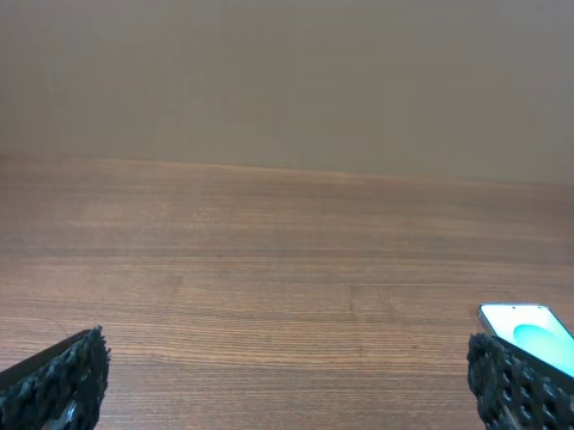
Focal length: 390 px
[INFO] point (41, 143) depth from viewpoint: 24.0 inches
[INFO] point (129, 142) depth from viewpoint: 24.1 inches
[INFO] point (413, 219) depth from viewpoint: 20.2 inches
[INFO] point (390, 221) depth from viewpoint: 19.9 inches
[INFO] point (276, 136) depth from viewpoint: 23.9 inches
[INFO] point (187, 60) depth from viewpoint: 21.6 inches
